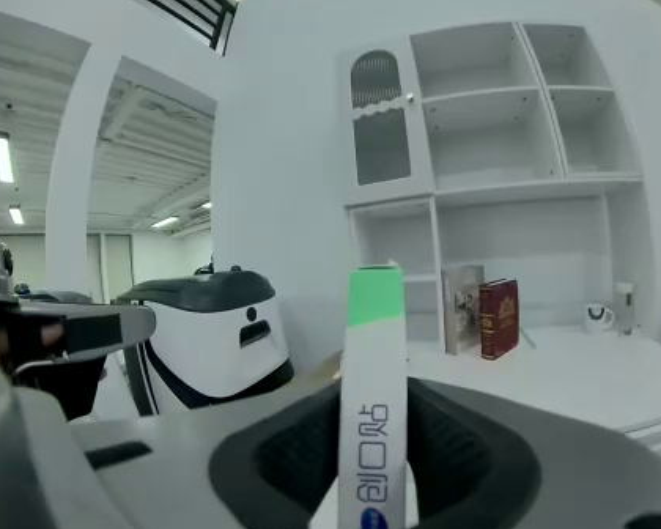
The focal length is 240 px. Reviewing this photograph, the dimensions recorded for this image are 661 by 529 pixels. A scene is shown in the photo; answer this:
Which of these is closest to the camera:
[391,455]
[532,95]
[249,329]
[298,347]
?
[391,455]

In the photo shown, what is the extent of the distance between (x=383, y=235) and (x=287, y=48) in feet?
4.59

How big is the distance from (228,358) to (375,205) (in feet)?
2.35

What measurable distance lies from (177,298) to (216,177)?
112.3cm

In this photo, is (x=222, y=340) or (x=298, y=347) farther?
(x=298, y=347)

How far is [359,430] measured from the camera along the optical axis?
3.26 inches

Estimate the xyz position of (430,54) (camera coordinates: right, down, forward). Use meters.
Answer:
(0.363, -0.860, 0.711)

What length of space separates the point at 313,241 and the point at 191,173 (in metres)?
3.23

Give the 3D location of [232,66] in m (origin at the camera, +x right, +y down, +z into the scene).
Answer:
(-0.834, -1.512, 1.523)

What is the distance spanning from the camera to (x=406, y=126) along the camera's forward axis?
0.67 m

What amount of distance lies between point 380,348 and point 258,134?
1.57 m

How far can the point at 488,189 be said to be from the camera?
1.920 ft

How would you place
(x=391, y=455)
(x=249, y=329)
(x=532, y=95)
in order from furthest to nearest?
(x=249, y=329)
(x=532, y=95)
(x=391, y=455)

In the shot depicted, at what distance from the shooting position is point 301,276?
123.6 cm

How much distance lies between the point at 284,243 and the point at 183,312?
0.65 meters

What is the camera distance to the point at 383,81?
0.70 metres

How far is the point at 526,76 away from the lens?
1.660 feet

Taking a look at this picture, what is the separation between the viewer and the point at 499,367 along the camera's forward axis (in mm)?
515

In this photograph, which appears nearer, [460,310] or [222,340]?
[460,310]

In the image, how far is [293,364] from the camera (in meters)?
1.31

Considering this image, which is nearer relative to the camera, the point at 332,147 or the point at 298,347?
the point at 332,147

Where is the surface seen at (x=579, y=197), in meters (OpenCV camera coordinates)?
(0.933, -0.262, 0.580)

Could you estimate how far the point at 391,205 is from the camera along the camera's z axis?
0.73 m
